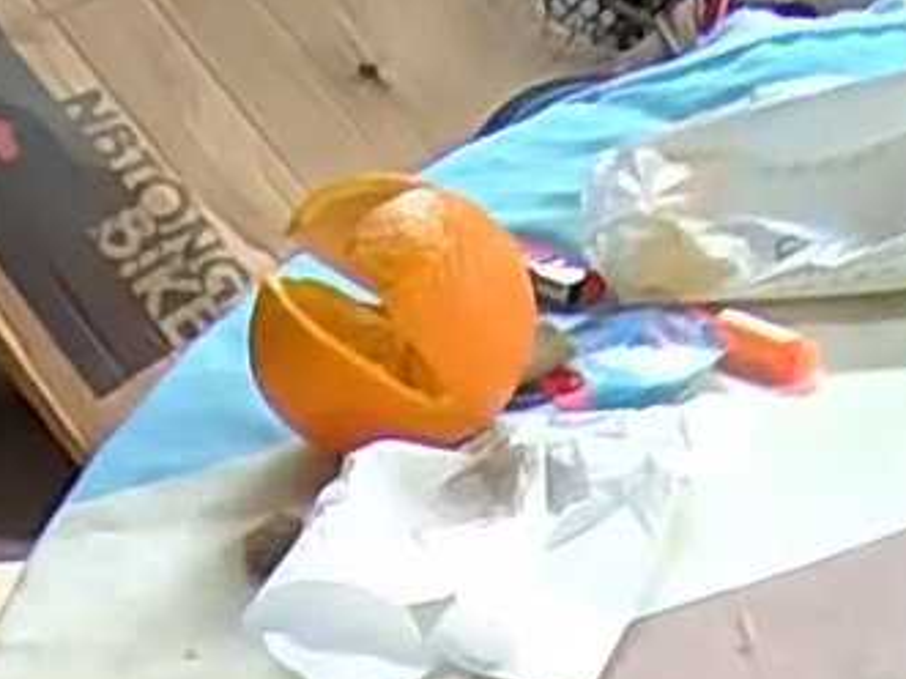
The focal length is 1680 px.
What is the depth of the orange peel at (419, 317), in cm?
46.1
